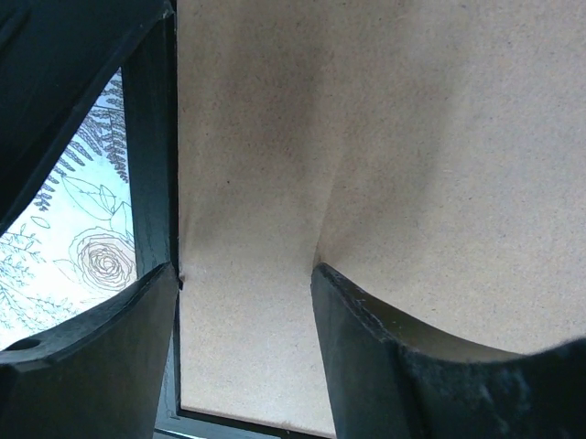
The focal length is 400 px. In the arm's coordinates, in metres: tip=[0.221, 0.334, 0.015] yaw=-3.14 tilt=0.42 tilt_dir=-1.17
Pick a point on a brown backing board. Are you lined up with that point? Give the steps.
Brown backing board: at (402, 137)
Where the gripper would land: (248, 256)
Error right in the image ≈ 0.051 m
Error up in the image ≈ 0.051 m
Image right, in the arm's axes = (cos(yaw), sin(yaw)) = (cos(-3.14), sin(-3.14)) = (-1.000, -0.002)
Image up, in the arm's axes = (-sin(yaw), cos(yaw)) = (0.002, -1.000)
Move = error right × image right + error up × image up = 0.051 × (-1.000, -0.002) + 0.051 × (0.002, -1.000) = (-0.051, -0.051) m
Goal = tip + move = (0.221, 0.334) + (-0.051, -0.051) = (0.170, 0.283) m
Length of the move = √((-0.051)² + (-0.051)²) = 0.072 m
Lined up (within 0.02 m)? 0.072 ≥ 0.02, so no
